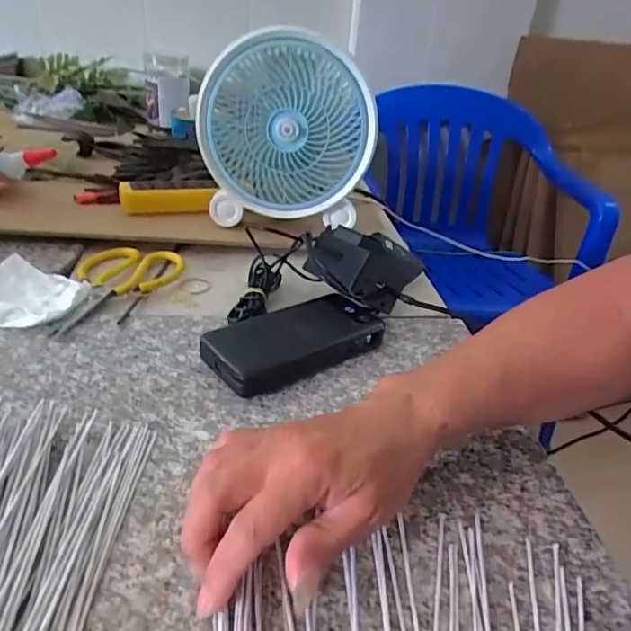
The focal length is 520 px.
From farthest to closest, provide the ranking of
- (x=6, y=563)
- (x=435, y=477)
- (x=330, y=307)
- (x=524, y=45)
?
(x=524, y=45)
(x=330, y=307)
(x=435, y=477)
(x=6, y=563)

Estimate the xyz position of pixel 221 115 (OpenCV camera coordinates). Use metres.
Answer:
(-0.122, -0.260, 0.673)

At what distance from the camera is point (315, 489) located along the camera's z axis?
0.840 ft

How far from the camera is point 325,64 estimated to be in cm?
58.9

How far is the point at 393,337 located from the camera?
496mm

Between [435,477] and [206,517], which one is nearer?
[206,517]

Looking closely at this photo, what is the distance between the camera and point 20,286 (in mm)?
515

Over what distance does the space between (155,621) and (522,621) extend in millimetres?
188

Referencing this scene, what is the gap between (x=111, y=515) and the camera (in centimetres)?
30.3

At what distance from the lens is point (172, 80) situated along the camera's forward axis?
39.77 inches

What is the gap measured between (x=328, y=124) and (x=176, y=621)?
0.515 metres

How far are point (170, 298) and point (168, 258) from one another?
0.084m

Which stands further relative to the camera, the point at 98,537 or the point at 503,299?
the point at 503,299

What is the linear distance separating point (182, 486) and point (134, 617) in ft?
0.270

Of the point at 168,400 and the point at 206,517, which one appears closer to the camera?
the point at 206,517

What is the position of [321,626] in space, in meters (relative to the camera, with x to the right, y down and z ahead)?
(0.003, 0.157, 0.260)

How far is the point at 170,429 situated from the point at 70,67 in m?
1.262

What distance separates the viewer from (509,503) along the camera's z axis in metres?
0.336

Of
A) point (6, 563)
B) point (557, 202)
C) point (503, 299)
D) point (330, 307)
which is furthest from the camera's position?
point (557, 202)

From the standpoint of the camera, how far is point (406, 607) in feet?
0.896

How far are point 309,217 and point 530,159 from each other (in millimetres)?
1015

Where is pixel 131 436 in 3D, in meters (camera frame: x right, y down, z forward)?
(-0.127, 0.083, 0.357)

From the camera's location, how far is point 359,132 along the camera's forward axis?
0.625 meters
